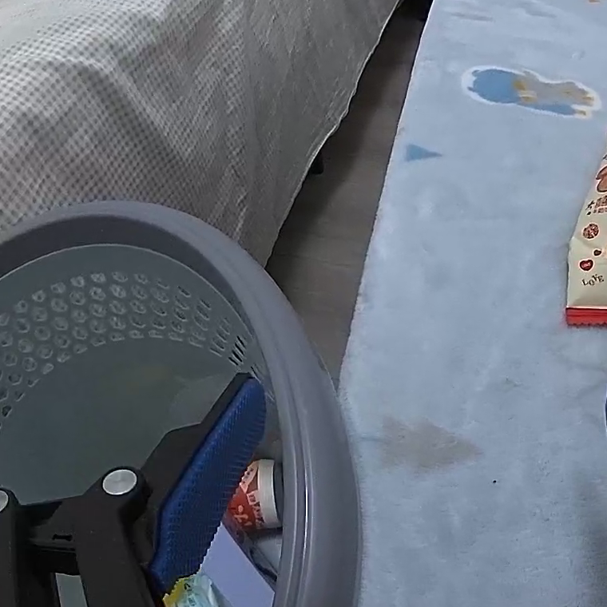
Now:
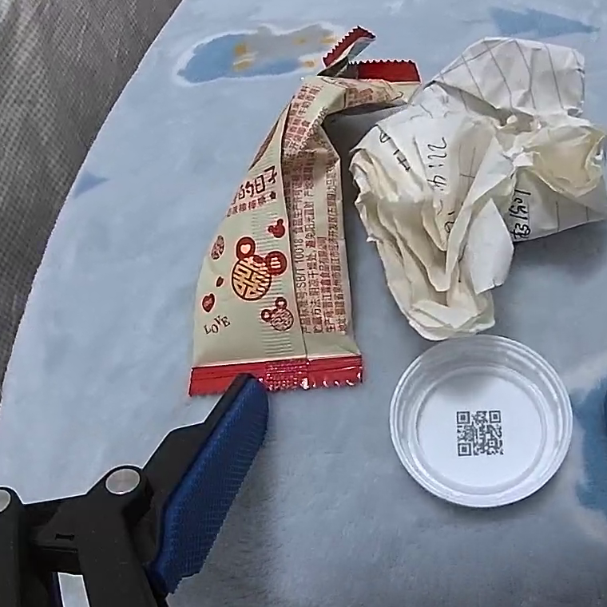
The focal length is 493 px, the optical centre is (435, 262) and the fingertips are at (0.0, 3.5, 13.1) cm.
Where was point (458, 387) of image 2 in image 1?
out of view
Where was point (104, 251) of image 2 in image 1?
[463, 209]
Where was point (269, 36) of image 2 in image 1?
[537, 81]
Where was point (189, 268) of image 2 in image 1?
[546, 239]
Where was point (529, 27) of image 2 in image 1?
out of view
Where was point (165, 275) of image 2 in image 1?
[527, 239]
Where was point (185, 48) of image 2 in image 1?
[462, 69]
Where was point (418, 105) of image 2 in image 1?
out of view
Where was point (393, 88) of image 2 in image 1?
out of view
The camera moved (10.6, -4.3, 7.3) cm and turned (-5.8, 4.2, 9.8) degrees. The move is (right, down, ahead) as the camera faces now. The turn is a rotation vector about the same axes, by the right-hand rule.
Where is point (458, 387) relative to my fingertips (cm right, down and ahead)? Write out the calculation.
Match in image 1: out of view, so can't triangulate
Depth by eye ≈ 11.6 cm
Right of the camera = (x - centre x) · depth / focal length = (458 - 435) · 11.6 / 493 = 0.5 cm
Down from the camera = (y - centre y) · depth / focal length = (387 - 262) · 11.6 / 493 = 2.9 cm
Offset = (right, down, depth) - fingertips = (0.5, 2.9, 11.6) - (0.0, 3.5, 13.1) = (0.5, -0.6, -1.5) cm
Between the fingers? yes
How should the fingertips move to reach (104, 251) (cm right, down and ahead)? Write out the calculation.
Match in image 1: (463, 209)
Lens distortion: too large to triangulate
Depth by eye ≈ 14.4 cm
Right of the camera ≈ -11.6 cm
Down from the camera ≈ -0.4 cm
Offset = (right, down, depth) - fingertips = (-11.6, -0.4, 14.4) - (0.0, 3.5, 13.1) = (-11.6, -3.9, 1.3) cm
Between the fingers? no
